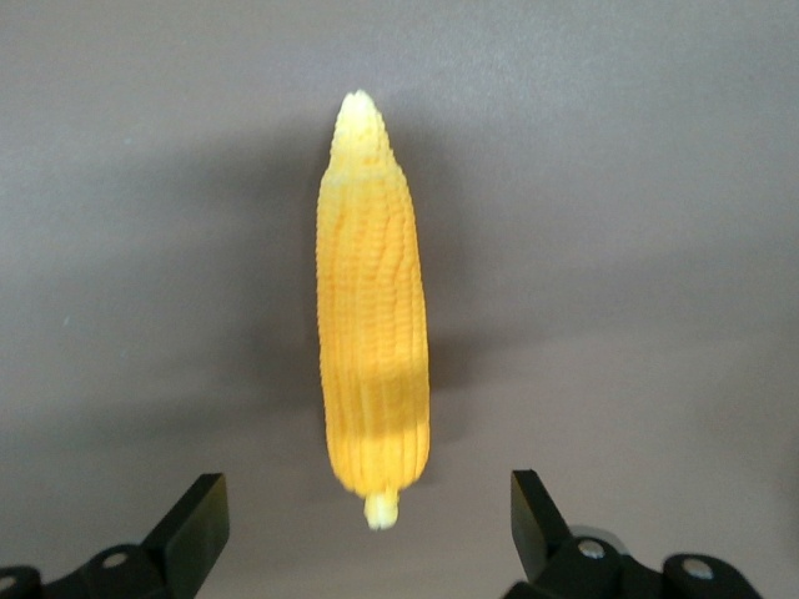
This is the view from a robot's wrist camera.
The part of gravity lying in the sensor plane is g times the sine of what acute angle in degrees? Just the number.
19
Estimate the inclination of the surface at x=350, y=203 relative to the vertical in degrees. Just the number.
78
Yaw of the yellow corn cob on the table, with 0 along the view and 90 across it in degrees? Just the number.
3
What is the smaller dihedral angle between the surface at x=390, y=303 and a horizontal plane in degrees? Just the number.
25
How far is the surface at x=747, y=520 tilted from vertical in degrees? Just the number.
90
